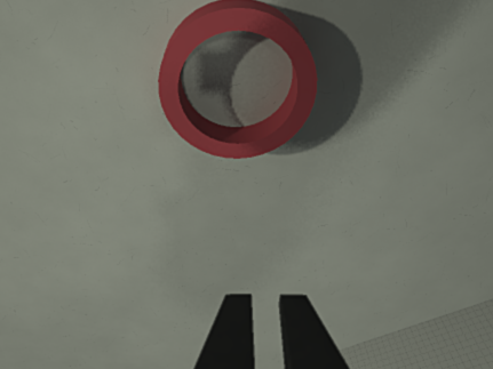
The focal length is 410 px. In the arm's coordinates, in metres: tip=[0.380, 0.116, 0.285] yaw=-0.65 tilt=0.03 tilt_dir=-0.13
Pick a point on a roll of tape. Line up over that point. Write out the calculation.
Roll of tape: at (251, 134)
Going straight down, the gripper lands at: (238, 51)
Gap right in the image ≈ 0.010 m
Gap up in the image ≈ -0.054 m
Image right, in the arm's axes = (cos(yaw), sin(yaw)) = (cos(-0.65), sin(-0.65)) = (0.796, -0.605)
Image up, in the arm's axes = (-sin(yaw), cos(yaw)) = (0.605, 0.796)
Move = gap right × image right + gap up × image up = 0.010 × (0.796, -0.605) + (-0.054) × (0.605, 0.796) = (-0.025, -0.049) m
New position = tip + move = (0.380, 0.116) + (-0.025, -0.049) = (0.355, 0.067) m
Length of the move = √((-0.025)² + (-0.049)²) = 0.055 m
Already lined up (within 0.02 m)? 0.055 ≥ 0.02, so no
